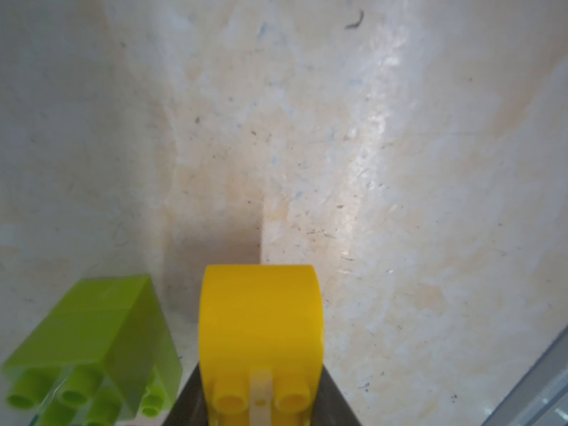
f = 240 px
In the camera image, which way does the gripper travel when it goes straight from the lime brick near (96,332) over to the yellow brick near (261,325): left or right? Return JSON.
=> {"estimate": "right"}
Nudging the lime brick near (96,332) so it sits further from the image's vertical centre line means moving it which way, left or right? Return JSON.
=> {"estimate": "left"}
